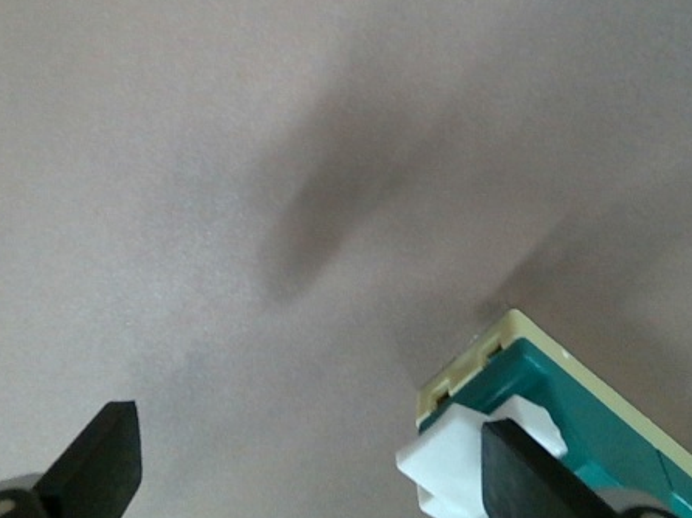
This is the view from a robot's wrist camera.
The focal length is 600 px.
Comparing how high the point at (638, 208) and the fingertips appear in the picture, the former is higher.
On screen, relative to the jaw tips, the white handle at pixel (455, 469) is lower.
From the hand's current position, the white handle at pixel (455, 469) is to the right.
